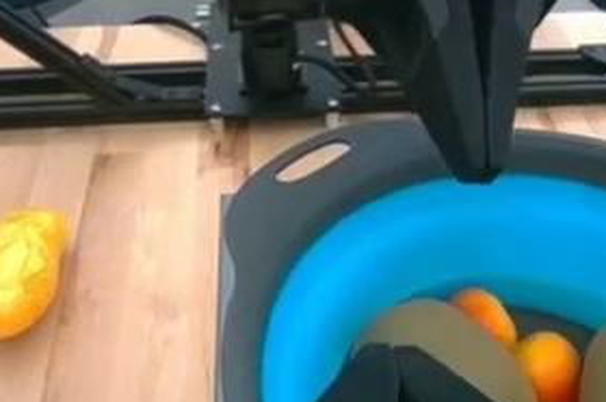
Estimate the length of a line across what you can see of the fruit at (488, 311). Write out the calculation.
Real size ≈ 2.6 cm
Endpoints: (464, 292), (516, 335)
Apparent size = √((516 − 464)² + (335 − 292)²) = 67 px
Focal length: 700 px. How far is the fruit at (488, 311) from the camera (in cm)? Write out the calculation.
Depth = focal length × real size ÷ apparent size = 700 × 2.6 ÷ 67 = 27.2 cm
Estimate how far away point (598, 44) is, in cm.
73.6
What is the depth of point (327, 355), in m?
0.249
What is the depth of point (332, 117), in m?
0.655
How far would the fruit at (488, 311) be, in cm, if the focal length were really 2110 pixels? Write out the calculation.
Depth = focal length × real size ÷ apparent size = 2110 × 2.6 ÷ 67 = 81.9 cm
